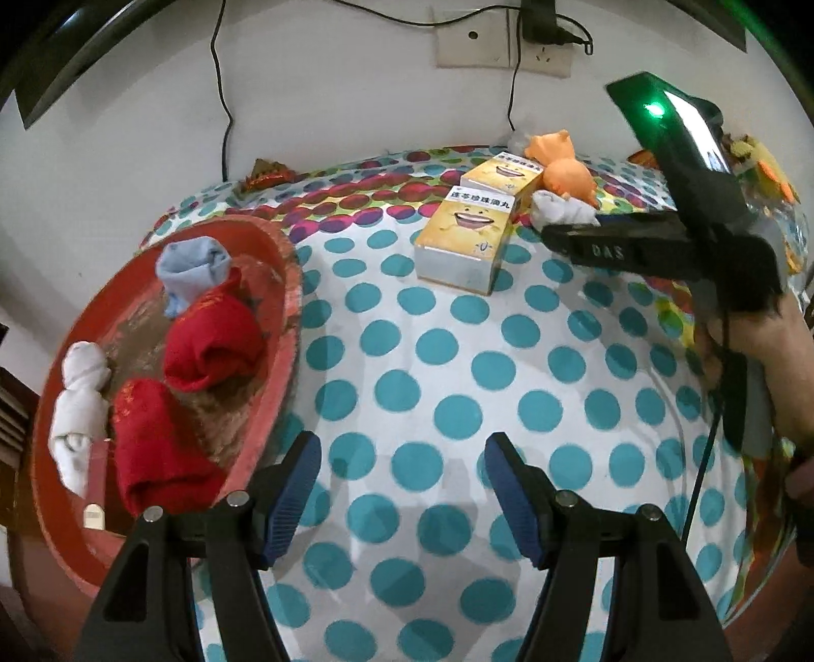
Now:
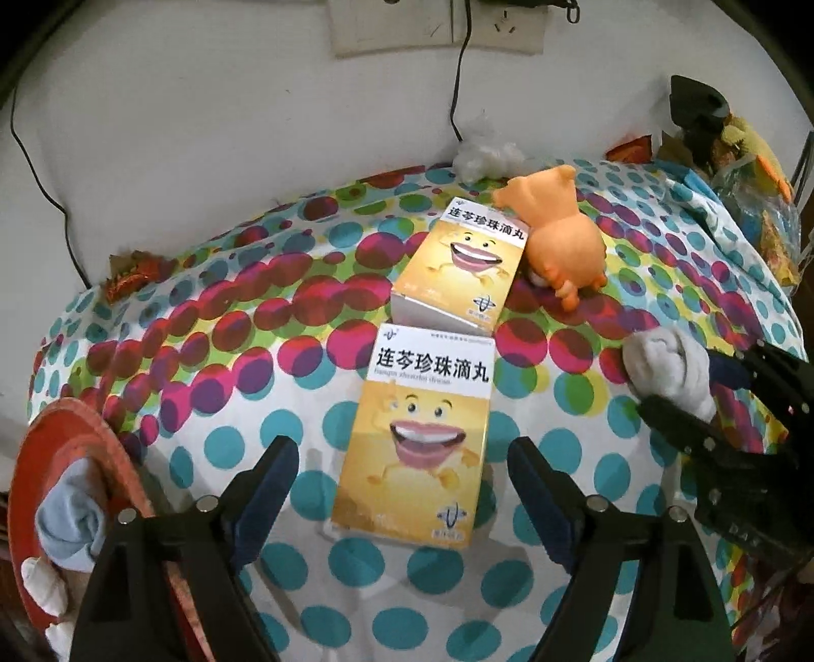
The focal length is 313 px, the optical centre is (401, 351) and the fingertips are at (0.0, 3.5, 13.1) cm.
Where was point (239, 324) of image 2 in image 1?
[360, 199]
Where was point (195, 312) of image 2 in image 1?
[326, 194]
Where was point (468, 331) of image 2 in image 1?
[500, 192]
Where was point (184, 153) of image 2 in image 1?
[334, 104]
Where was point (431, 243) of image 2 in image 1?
[486, 164]
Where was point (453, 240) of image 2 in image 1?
[498, 165]
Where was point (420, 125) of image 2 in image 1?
[488, 118]
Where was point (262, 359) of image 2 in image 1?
[375, 211]
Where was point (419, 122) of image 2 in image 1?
[487, 116]
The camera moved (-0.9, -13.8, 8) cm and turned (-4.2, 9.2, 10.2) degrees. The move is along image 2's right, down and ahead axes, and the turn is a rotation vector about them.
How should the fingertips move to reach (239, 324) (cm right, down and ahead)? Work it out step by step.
In image 1: (360, 199)
Lens distortion: too large to triangulate
Estimated depth: about 17.5 cm
Right of the camera: about -10.0 cm
Down from the camera: about -1.7 cm
From the fingertips = (right, down, depth) - fingertips = (-10.0, -1.7, 17.5) - (0.0, 3.5, 13.1) = (-10.0, -5.2, 4.4) cm
Between the fingers? no
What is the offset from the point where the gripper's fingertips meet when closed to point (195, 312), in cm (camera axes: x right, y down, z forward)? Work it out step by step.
In image 1: (326, 194)
Lens distortion: too large to triangulate
Estimated depth: about 18.3 cm
Right of the camera: about -14.4 cm
Down from the camera: about -2.7 cm
From the fingertips = (right, down, depth) - fingertips = (-14.4, -2.7, 18.3) - (0.0, 3.5, 13.1) = (-14.4, -6.2, 5.2) cm
Between the fingers? no
